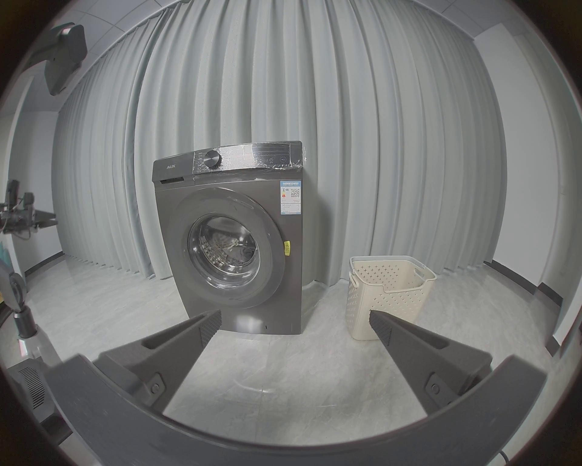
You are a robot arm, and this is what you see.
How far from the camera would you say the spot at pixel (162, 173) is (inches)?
It's roughly 18.6 inches from the lens.

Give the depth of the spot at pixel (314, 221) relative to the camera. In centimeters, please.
It's about 100.6 centimeters away.

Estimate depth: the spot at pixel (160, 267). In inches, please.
It's roughly 42.2 inches from the lens.

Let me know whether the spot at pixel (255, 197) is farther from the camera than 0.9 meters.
No

